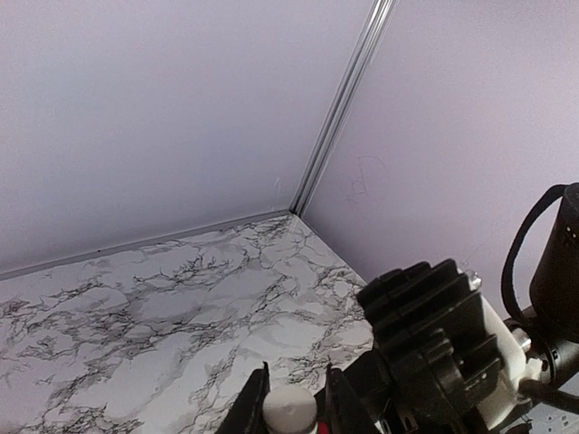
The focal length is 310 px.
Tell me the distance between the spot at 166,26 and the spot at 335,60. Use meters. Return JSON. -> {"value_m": 0.393}
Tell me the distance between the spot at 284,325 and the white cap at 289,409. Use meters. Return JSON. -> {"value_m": 0.470}
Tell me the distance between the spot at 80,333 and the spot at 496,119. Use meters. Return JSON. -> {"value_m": 0.815}
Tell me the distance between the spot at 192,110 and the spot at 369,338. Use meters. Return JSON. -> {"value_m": 0.546}
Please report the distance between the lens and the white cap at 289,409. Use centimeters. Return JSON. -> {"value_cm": 7.9}
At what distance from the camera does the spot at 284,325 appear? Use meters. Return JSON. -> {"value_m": 0.530}
